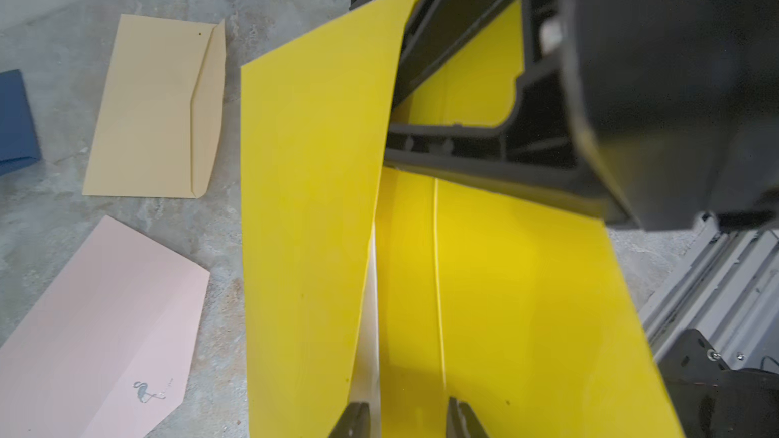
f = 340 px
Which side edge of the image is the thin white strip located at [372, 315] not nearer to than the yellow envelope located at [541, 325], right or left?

right

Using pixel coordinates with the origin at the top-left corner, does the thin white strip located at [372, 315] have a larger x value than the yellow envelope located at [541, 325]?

no

